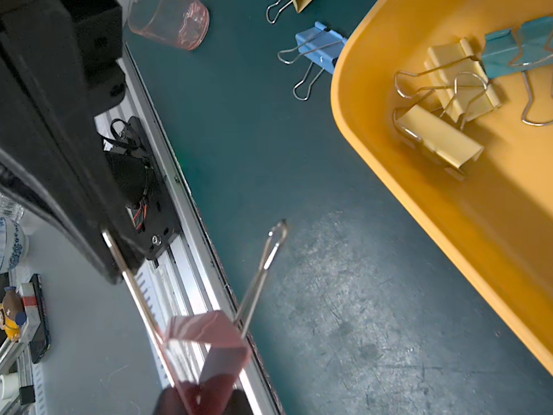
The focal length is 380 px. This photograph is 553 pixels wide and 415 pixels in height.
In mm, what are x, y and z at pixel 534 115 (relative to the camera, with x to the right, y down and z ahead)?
(150, -52, 267)

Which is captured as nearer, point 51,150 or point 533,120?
point 51,150

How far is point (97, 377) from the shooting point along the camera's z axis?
1.757ft

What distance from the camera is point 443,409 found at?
0.275m

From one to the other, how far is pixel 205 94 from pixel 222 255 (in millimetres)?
184

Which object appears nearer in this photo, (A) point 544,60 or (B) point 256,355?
(A) point 544,60

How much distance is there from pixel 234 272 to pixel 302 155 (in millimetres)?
127

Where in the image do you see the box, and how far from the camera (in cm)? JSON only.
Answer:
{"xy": [355, 101], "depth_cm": 27.4}

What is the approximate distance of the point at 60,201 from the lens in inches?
3.99

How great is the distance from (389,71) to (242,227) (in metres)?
0.184

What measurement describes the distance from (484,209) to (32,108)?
267 mm

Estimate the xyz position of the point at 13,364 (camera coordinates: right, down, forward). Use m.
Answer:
(-0.576, 0.326, 0.732)

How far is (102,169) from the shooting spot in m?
0.109

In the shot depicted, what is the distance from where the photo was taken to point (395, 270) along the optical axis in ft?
0.992

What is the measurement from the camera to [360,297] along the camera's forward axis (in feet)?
1.029

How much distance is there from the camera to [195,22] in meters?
0.439

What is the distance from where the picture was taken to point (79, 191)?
105 mm

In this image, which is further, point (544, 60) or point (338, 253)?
point (338, 253)
